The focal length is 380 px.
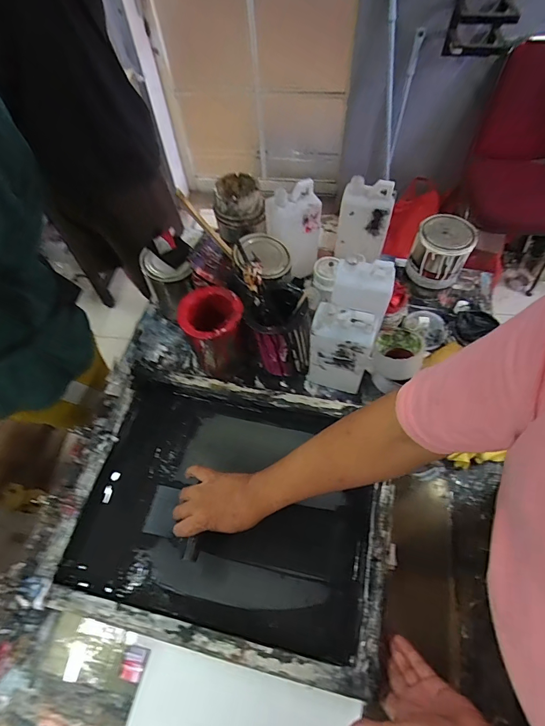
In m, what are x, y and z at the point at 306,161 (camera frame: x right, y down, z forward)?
(0.203, -1.219, 2.314)

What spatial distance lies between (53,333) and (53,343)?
2.1 cm

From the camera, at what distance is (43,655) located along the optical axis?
55.3 cm

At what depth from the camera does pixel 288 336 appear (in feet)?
2.065

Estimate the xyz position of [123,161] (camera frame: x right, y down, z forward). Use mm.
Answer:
(-392, -530, 1007)

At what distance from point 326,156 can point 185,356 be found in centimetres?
202.1

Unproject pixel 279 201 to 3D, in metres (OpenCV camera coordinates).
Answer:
(0.013, -0.298, 0.707)

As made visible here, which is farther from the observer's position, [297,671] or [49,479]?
[49,479]

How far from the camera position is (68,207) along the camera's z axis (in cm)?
109.0

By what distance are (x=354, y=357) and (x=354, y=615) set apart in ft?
1.245

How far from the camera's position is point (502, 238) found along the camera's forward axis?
6.031ft

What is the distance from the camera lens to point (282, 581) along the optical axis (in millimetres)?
580

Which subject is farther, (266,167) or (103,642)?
(266,167)

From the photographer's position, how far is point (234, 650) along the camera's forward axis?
0.509 meters

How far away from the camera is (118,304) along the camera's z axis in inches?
76.65

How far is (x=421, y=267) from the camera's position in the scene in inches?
30.76

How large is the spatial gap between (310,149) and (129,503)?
2.270m

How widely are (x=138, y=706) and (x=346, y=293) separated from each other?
2.148ft

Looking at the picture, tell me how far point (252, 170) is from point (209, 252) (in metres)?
1.745

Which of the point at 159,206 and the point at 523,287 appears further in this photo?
the point at 523,287

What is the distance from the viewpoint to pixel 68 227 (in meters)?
1.188

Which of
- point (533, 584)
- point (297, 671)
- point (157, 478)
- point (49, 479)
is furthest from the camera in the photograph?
point (49, 479)

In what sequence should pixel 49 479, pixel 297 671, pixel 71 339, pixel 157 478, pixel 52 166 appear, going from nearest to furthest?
1. pixel 297 671
2. pixel 157 478
3. pixel 71 339
4. pixel 52 166
5. pixel 49 479
